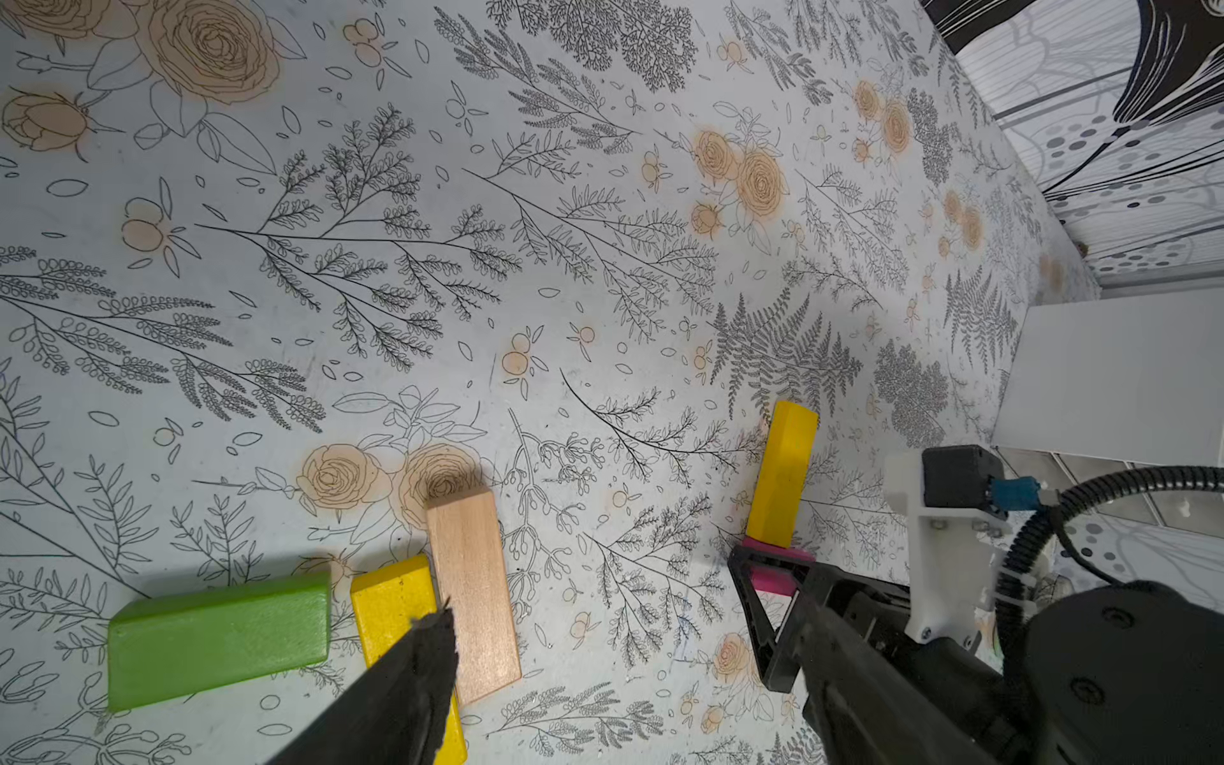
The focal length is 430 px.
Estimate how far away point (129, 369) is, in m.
0.152
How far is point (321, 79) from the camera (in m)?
0.175
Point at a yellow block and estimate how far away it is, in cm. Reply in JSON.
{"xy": [792, 431], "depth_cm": 29.6}
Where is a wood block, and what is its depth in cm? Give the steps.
Pixel: (461, 516)
Edges: (457, 494), (490, 692)
Size in the image = sqrt((490 - 457)**2 + (692 - 494)**2) = 201 px
Real size ~ 9.2 cm
Depth = focal length * real size / size in the image = 430 * 9.2 / 201 = 19.7 cm
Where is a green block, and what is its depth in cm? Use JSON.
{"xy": [189, 644], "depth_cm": 15.4}
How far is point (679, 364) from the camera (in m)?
0.266
